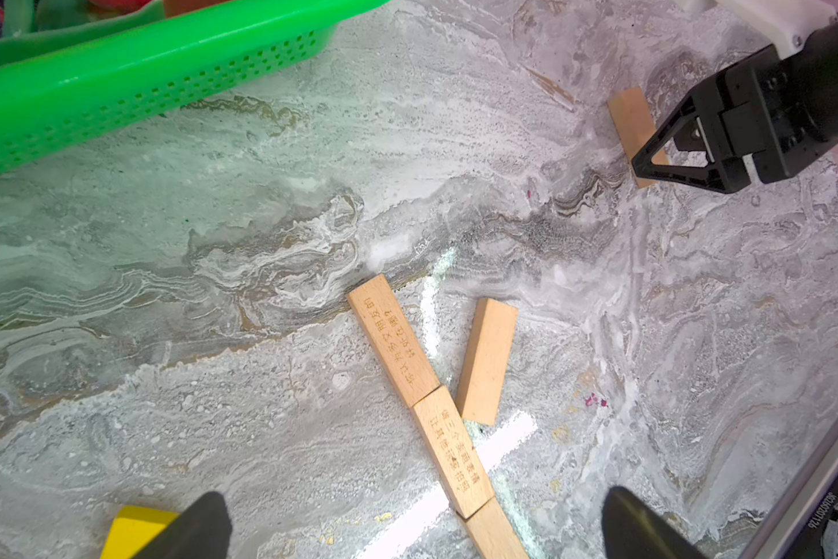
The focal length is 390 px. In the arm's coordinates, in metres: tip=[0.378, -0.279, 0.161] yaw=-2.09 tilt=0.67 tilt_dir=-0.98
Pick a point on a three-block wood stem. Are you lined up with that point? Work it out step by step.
Three-block wood stem: at (450, 450)
Spot straight below the gripper: (335, 406)
Offset right in the picture ≈ 0.068 m
Offset up in the picture ≈ -0.027 m
Picture right, in the arm's axes = (cos(yaw), sin(yaw)) = (cos(-2.09), sin(-2.09)) = (-0.496, -0.868)
Picture up, in the arm's axes = (-sin(yaw), cos(yaw)) = (0.868, -0.496)
Move = offset right × picture right + offset up × picture up = 0.068 × (-0.496, -0.868) + (-0.027) × (0.868, -0.496) = (-0.057, -0.046) m
Target = tip + move = (0.378, -0.279) + (-0.057, -0.046) = (0.321, -0.325) m
Distance to move = √((-0.057)² + (-0.046)²) = 0.073 m
Lined up (within 0.02 m)? 0.073 ≥ 0.02, so no
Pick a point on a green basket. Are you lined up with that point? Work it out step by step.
Green basket: at (108, 91)
Spot straight below the gripper: (335, 406)
Offset right in the picture ≈ -0.089 m
Offset up in the picture ≈ 0.113 m
Picture right, in the arm's axes = (cos(yaw), sin(yaw)) = (cos(-2.09), sin(-2.09)) = (-0.496, -0.868)
Picture up, in the arm's axes = (-sin(yaw), cos(yaw)) = (0.868, -0.496)
Move = offset right × picture right + offset up × picture up = -0.089 × (-0.496, -0.868) + 0.113 × (0.868, -0.496) = (0.142, 0.021) m
Target = tip + move = (0.378, -0.279) + (0.142, 0.021) = (0.520, -0.258) m
Distance to move = √(0.142² + 0.021²) = 0.144 m
Lined up (within 0.02 m)? 0.144 ≥ 0.02, so no
